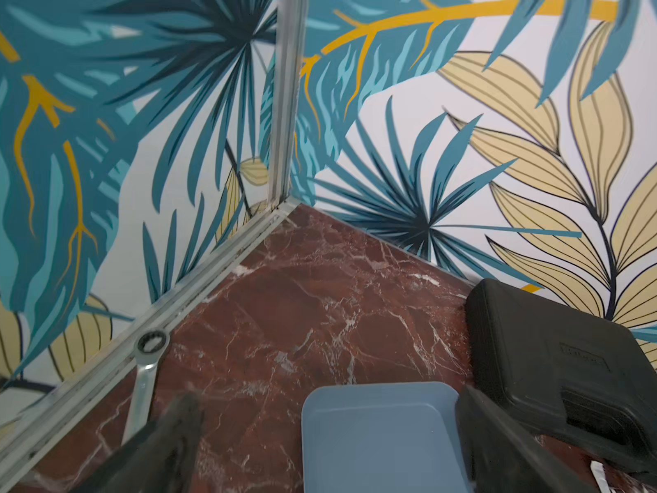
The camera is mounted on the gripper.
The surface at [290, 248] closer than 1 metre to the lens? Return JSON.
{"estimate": true}
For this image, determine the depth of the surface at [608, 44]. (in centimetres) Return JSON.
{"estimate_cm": 32}
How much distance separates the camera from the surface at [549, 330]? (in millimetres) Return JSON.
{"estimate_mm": 379}
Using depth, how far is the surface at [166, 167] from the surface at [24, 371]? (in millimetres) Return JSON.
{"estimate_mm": 241}
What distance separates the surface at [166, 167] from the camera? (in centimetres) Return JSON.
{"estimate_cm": 34}
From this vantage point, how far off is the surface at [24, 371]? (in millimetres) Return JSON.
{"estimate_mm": 278}
